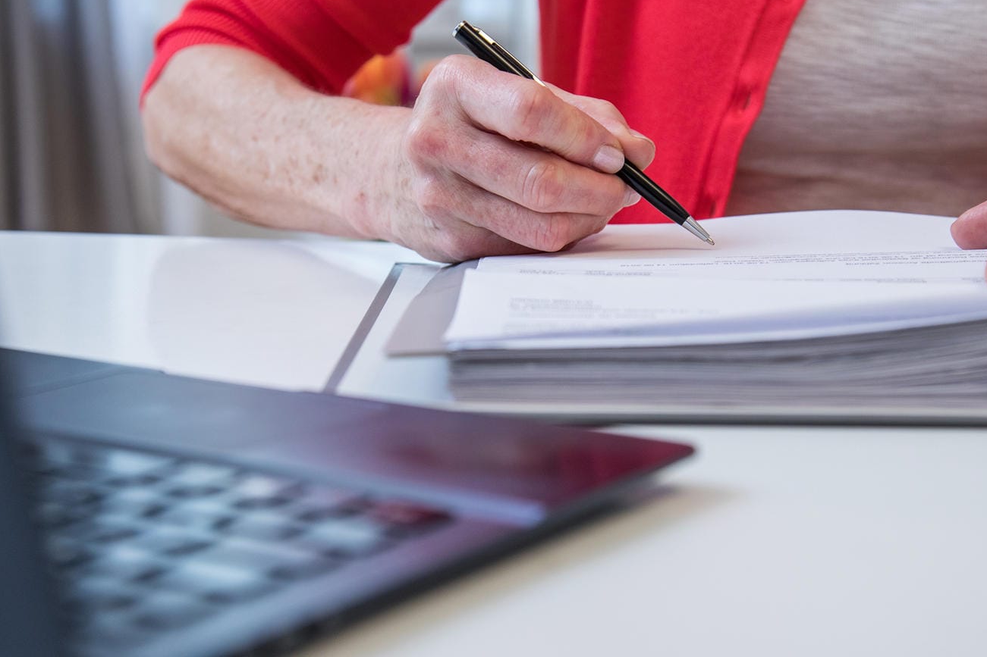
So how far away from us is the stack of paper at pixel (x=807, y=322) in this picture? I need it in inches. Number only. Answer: 22.2
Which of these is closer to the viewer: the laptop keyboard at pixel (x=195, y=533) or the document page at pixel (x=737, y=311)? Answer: laptop keyboard
